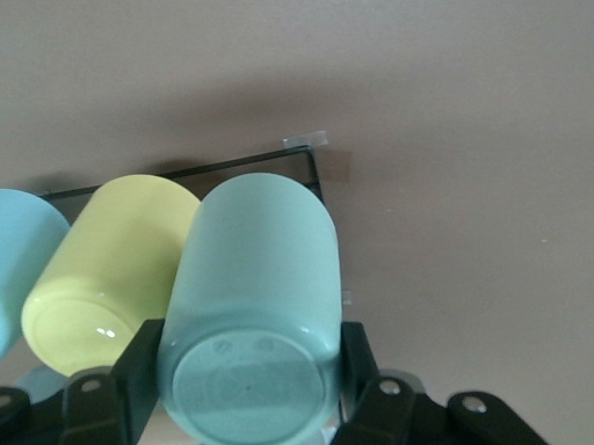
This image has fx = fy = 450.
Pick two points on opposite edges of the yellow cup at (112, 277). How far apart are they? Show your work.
Actual size: about 10.2 cm
Edges: (55, 370), (173, 182)
Size in the image = sqrt((173 - 55)^2 + (370 - 182)^2) = 222 px
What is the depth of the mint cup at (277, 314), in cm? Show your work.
Actual size: about 5.5 cm
Edges: (167, 311), (341, 316)
Size in the image = sqrt((341 - 167)^2 + (316 - 311)^2) = 174 px
Depth = focal length * actual size / size in the image = 450 * 5.5 / 174 = 14.2 cm
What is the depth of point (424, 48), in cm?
29.7
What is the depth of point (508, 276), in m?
0.349
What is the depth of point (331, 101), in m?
0.310
